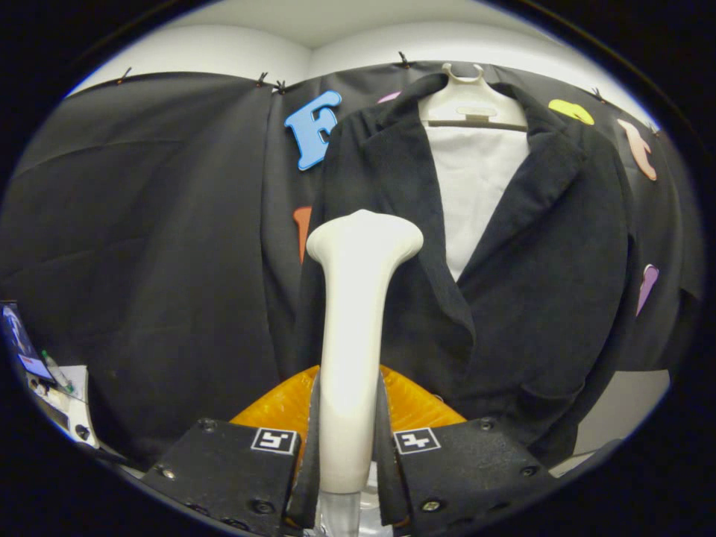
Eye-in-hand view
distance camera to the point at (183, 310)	60.4 cm
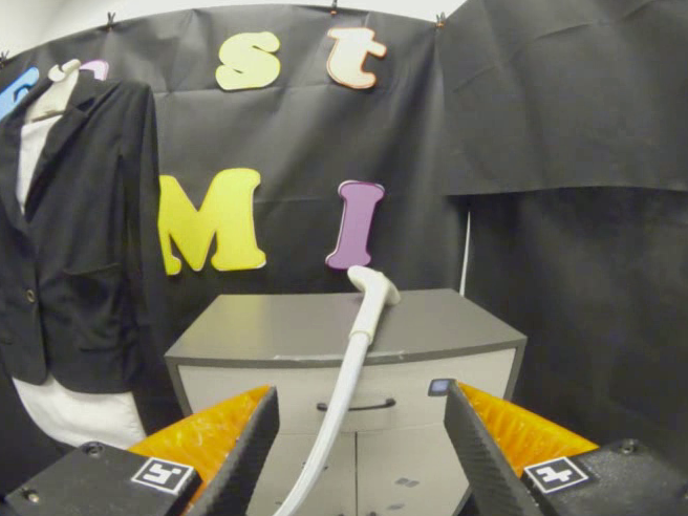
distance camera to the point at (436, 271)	99.4 cm
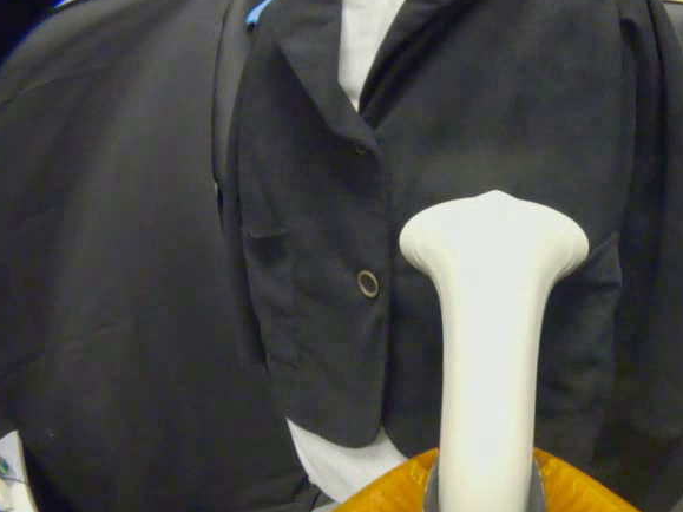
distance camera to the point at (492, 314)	12.3 cm
